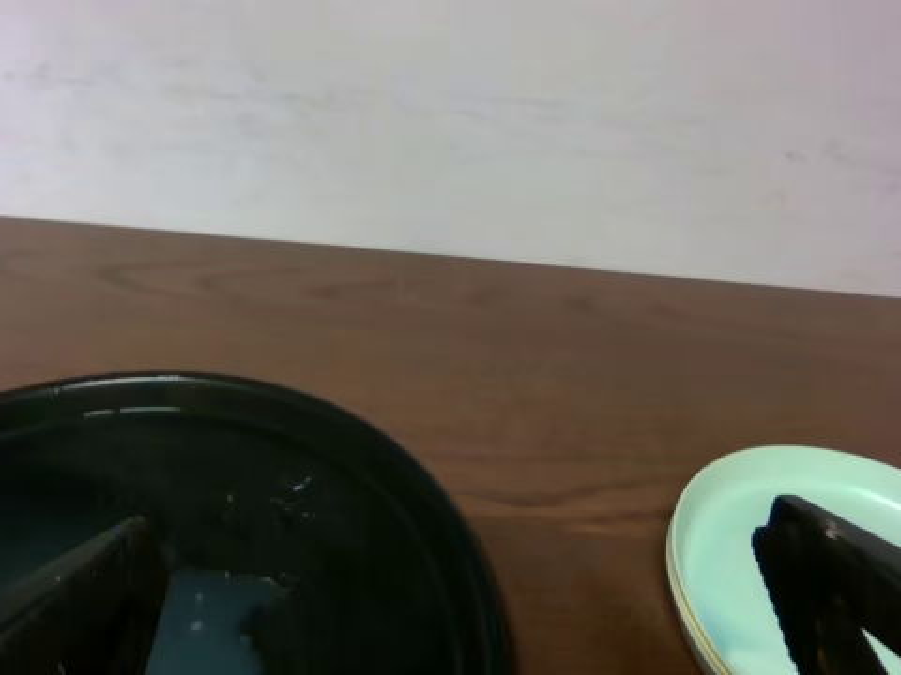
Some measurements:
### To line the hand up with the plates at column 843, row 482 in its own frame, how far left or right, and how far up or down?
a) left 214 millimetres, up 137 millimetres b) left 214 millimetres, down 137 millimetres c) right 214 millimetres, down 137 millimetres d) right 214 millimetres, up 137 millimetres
c

